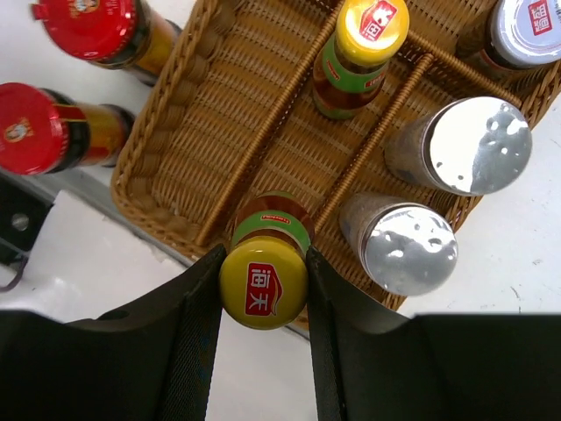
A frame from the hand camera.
The camera is separated from the point at (288, 161) by 36.0 centimeters.
The scene depth at the point at (166, 303) is 8.3 centimeters.
The direct distance between the point at (515, 39) and the point at (103, 196) works out to 41.2 centimeters.
In this image, the point at (167, 130) is behind the point at (515, 39) by roughly 10.9 centimeters.
